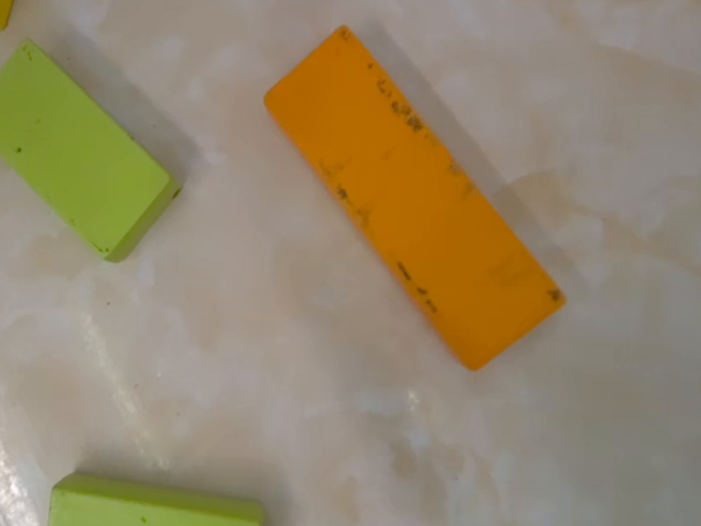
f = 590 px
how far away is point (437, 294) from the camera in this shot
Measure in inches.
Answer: Looks like 6.2 in.
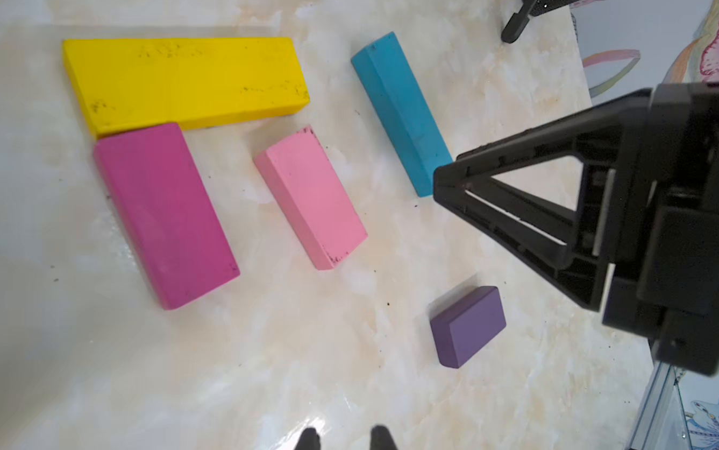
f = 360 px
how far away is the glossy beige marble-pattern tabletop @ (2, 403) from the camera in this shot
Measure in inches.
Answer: Looks like 4.1 in.
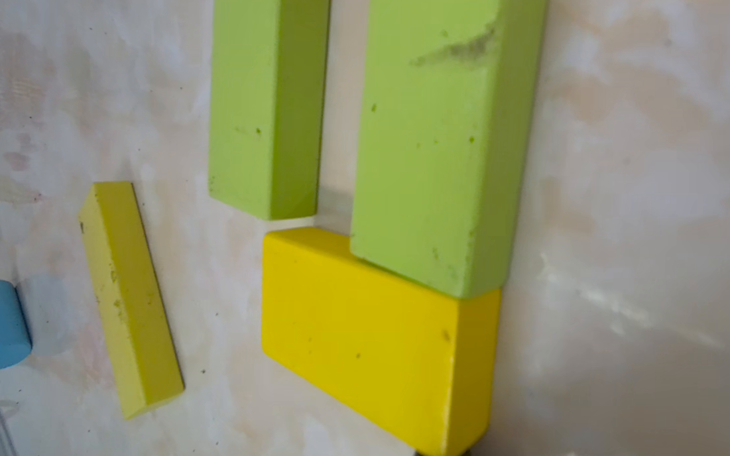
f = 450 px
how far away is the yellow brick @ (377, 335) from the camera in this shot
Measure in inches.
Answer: Looks like 3.4 in.
